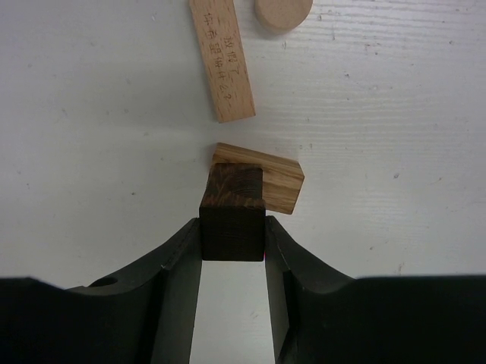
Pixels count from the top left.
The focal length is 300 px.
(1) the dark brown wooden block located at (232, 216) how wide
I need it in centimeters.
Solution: My estimate is 3.0 centimeters.
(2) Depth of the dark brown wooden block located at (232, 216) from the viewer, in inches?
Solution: Maybe 5.4 inches.
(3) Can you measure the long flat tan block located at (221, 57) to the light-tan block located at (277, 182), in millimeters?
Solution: Approximately 83 millimeters.
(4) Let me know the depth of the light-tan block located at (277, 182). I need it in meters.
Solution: I'd say 0.191 meters.
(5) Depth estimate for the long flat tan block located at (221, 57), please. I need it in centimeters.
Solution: It's roughly 17.7 centimeters from the lens.
